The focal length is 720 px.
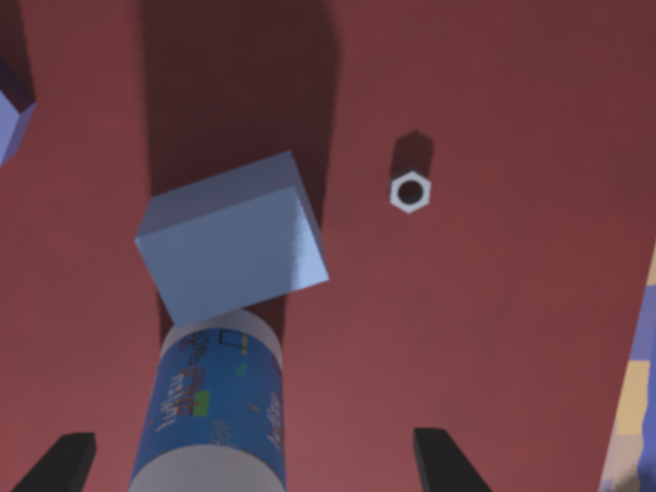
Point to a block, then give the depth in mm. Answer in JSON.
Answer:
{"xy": [232, 241], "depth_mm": 212}

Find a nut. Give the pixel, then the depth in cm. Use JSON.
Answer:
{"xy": [414, 200], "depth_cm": 24.4}

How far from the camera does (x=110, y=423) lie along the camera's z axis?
10.94 inches

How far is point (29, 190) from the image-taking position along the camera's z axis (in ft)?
0.775

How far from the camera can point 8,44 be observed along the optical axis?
0.708 ft

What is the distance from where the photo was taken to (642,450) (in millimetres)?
306

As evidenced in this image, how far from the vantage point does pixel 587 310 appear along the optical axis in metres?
0.273

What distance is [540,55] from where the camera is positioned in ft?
0.758

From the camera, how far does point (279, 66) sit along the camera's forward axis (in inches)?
8.88

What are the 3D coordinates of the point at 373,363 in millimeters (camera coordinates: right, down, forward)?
(17, 44, 276)

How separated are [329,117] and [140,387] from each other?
0.411 feet

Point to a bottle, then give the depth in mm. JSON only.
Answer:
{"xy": [210, 462], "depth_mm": 187}

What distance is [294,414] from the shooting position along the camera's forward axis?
0.283 m

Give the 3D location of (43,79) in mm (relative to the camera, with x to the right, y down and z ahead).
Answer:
(-90, -53, 221)
